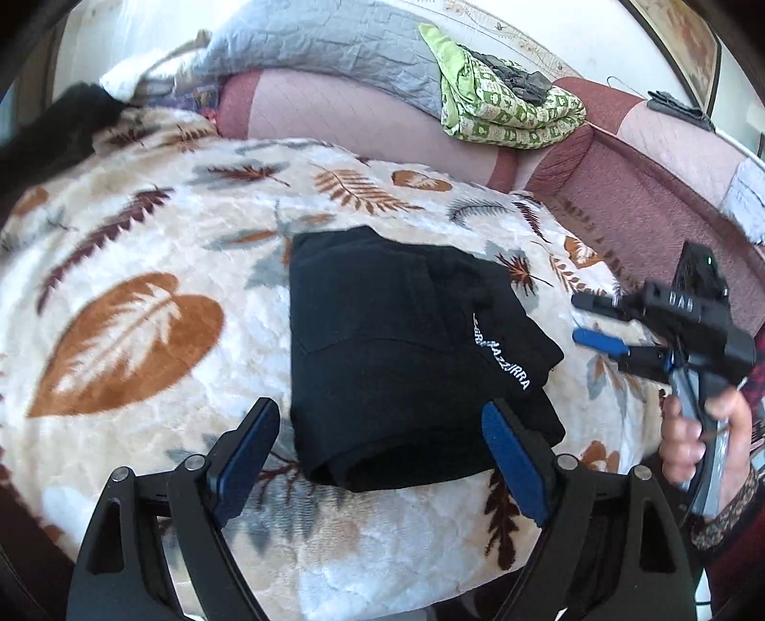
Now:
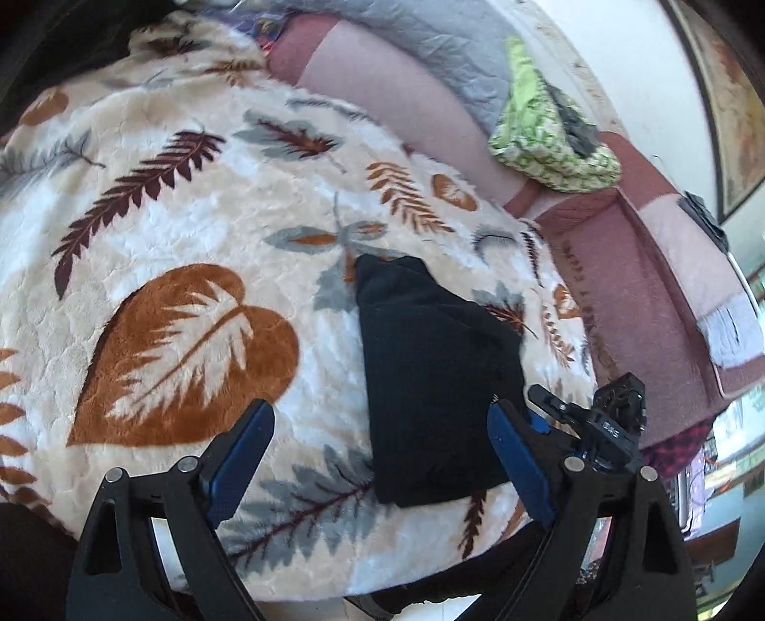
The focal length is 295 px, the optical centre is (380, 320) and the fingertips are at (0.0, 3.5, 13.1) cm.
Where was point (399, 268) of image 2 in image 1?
[338, 233]
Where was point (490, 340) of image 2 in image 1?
[464, 271]
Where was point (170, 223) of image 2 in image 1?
[124, 253]
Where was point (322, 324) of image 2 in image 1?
[252, 299]
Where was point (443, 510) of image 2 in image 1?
[439, 497]
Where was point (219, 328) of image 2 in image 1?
[150, 315]
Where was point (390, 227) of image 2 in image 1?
[340, 215]
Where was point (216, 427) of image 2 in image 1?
[132, 395]
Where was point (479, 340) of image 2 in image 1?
[445, 270]
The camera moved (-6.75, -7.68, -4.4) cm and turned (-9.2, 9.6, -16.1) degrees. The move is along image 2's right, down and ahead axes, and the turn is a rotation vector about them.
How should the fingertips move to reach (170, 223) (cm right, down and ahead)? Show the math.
Same point in image 1: (124, 253)
Lens distortion: too large to triangulate
Estimated depth ≈ 17.0 cm
Right of the camera ≈ -15.8 cm
Down from the camera ≈ -7.3 cm
Offset = (right, down, depth) - fingertips = (-15.8, -7.3, 17.0) - (0.0, 3.5, 13.1) = (-15.8, -10.8, 3.9) cm
Would the fingertips close on that exact spot? no
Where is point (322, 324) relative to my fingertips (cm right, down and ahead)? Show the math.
Same point in image 1: (252, 299)
Lens distortion: small
Without the rotation = (252, 299) rotated by (9.2, -9.6, 16.1) degrees = (202, 199)
Shift in y = 199 - 324 = -125 px
Pixels from centre = 199 - 320 = -121 px
Depth = (focal length · move down - pixels from centre · move ahead) / shift = (295 · (-7.68) - (-121) · (-4.4)) / (-125) = (-2265.6 - 532.4) / (-125) = -2798 / (-125) = 22.4 cm
Right of the camera = (x - centre x) · depth / focal length = (322 - 380) · 22.4 / 295 = -4.4 cm
Down from the camera = (y - centre y) · depth / focal length = (324 - 320) · 22.4 / 295 = 0.3 cm
Offset = (right, down, depth) - fingertips = (-4.4, 0.3, 22.4) - (0.0, 3.5, 13.1) = (-4.4, -3.2, 9.3) cm
Would the fingertips close on that exact spot? no
